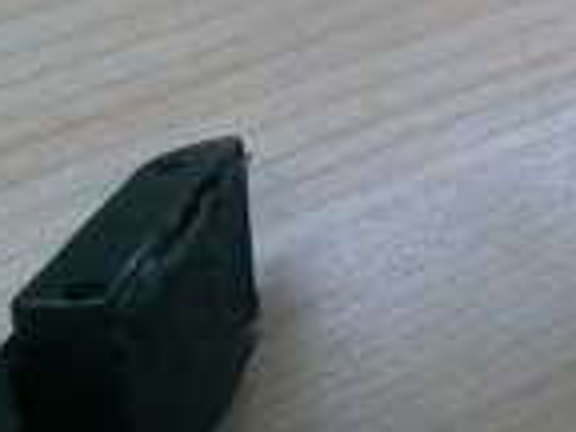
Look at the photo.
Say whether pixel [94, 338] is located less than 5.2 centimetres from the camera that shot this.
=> no
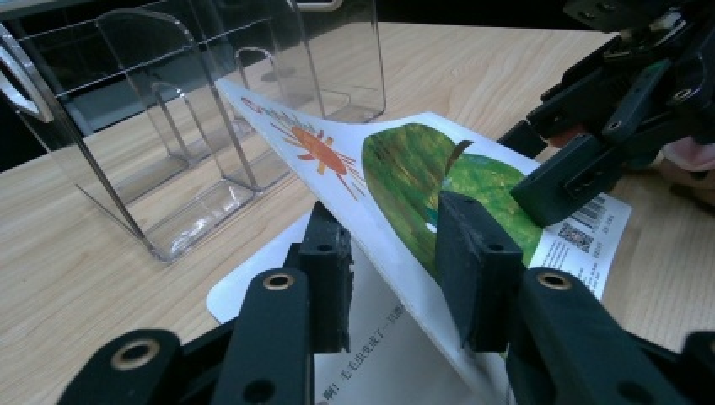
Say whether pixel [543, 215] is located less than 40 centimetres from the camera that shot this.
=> yes
